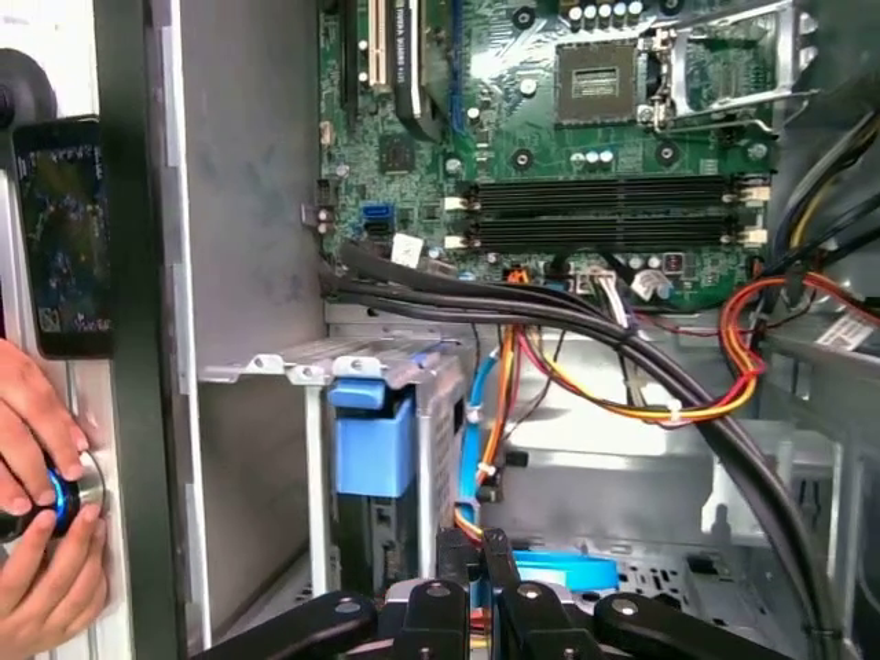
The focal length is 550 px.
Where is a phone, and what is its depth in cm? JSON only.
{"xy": [59, 171], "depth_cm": 37.7}
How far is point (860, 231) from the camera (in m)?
0.274
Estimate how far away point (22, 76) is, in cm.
37.5
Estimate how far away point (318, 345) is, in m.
0.287
